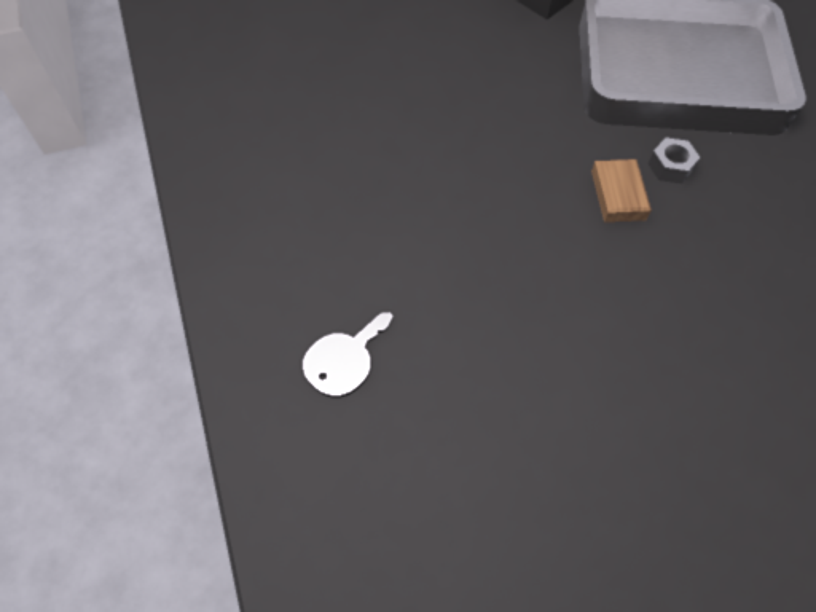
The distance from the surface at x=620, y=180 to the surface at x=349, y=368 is 0.158 m.
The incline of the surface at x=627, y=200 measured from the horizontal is 1 degree.
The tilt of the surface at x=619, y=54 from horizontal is 0 degrees.
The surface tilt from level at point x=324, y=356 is 0 degrees.
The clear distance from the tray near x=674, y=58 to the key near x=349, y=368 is 0.158 m.
